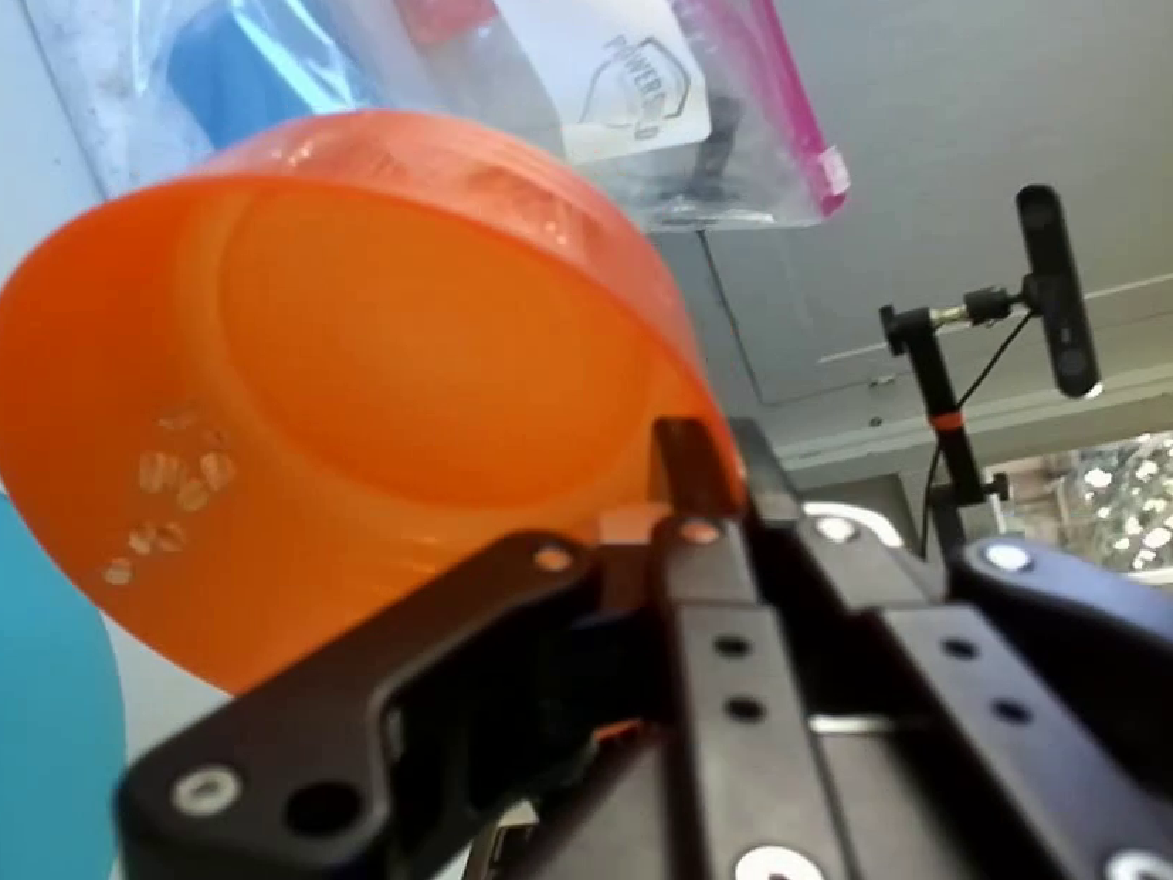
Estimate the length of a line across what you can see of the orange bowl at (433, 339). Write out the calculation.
Real span: about 10.6 cm
Edges: (15, 502), (661, 262)
Span in the image = sqrt((661 - 15)^2 + (502 - 262)^2) = 689 px
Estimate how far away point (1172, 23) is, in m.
1.231
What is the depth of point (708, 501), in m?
0.137
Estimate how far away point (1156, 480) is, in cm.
214.7
